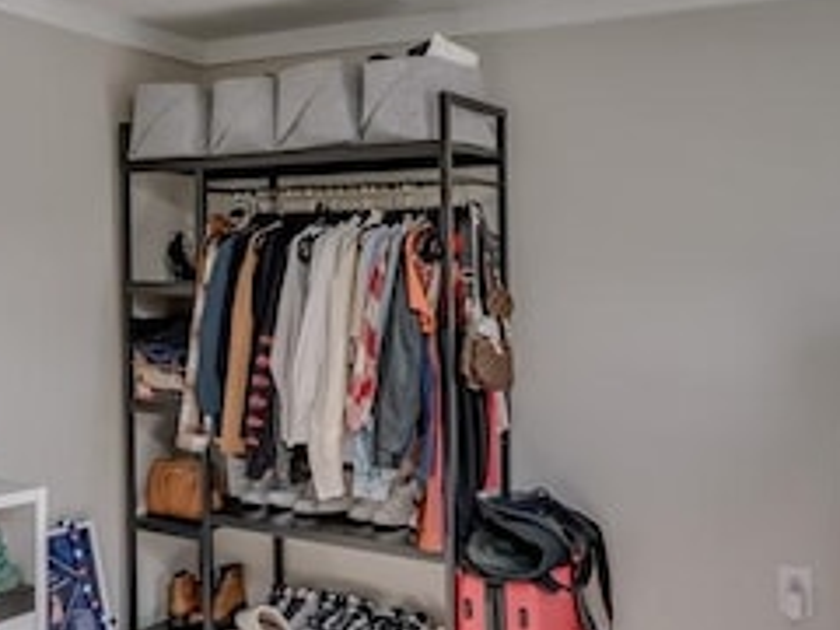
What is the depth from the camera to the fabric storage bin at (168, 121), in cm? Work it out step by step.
Opposite edges: (130, 121), (207, 121)
Real size across the view ≈ 26.1 cm
Size in pixels = 207 − 130 = 77 px
Focal length ≈ 1020 px
Depth = focal length × real size / size in pixels = 1020 × 26.1 / 77 = 345.7 cm
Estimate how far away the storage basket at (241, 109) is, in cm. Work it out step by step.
Opposite edges: (241, 75), (241, 154)
Real size across the view ≈ 25.3 cm
Size in pixels = 154 − 75 = 79 px
Depth = focal length × real size / size in pixels = 1020 × 25.3 / 79 = 326.7 cm
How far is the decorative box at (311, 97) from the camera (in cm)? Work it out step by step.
Opposite edges: (317, 59), (316, 147)
Real size across the view ≈ 27.0 cm
Size in pixels = √((317 − 316)² + (147 − 59)²) = 88 px
Depth = focal length × real size / size in pixels = 1020 × 27.0 / 88 = 313.0 cm
